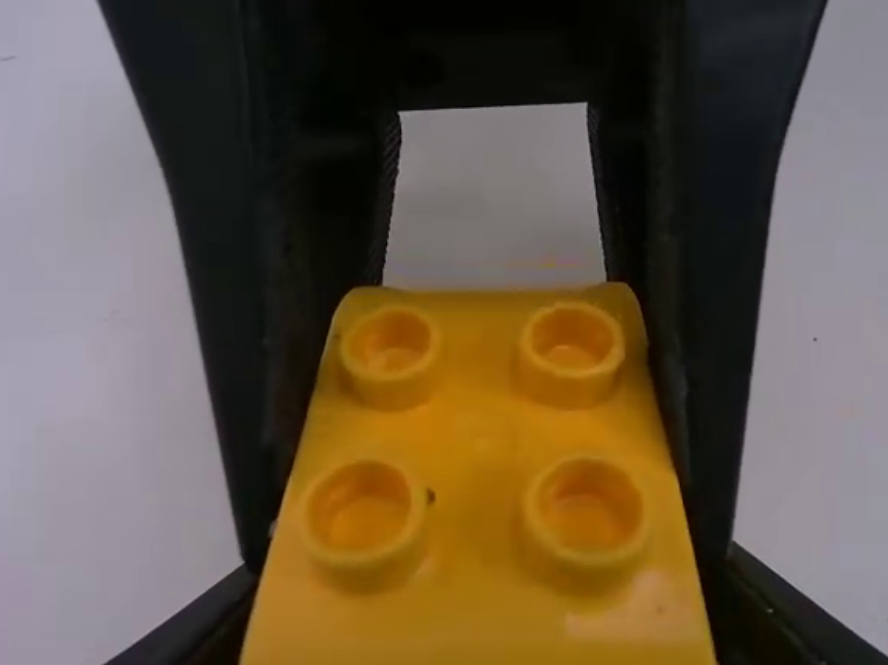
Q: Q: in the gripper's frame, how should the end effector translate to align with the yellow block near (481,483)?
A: Left by 0.002 m / up by 0.032 m
